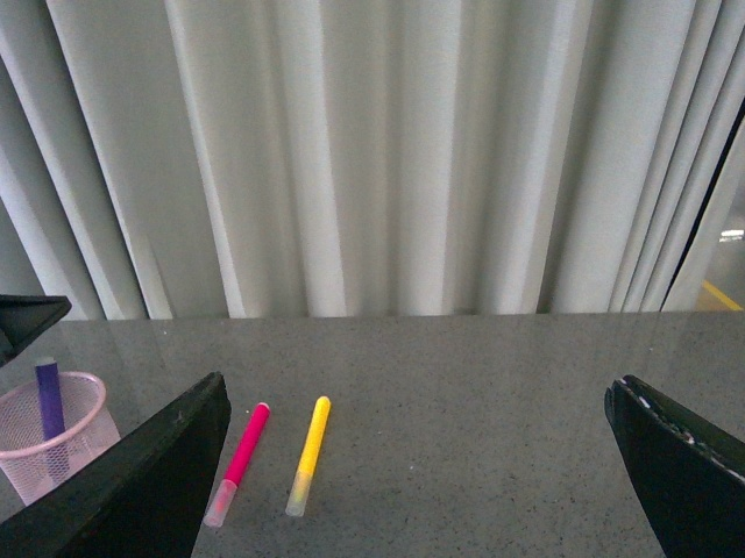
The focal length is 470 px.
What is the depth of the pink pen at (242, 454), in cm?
46.0
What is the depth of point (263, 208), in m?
0.632
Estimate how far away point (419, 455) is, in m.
0.438
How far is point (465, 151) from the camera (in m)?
0.547
